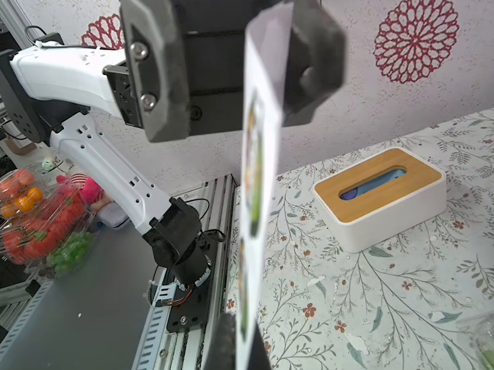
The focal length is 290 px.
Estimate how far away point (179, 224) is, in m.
0.46
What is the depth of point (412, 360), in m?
0.32
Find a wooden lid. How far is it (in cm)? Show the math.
Position in the image: (420, 175)
Edge pixels: (327, 205), (421, 161)
Size in the image = √((421 − 327)² + (205 − 161)²) = 104 px
True size ≈ 17.0 cm
Distance = focal length × true size ÷ size in the image = 290 × 17.0 ÷ 104 = 47.4 cm
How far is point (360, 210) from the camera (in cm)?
43.8
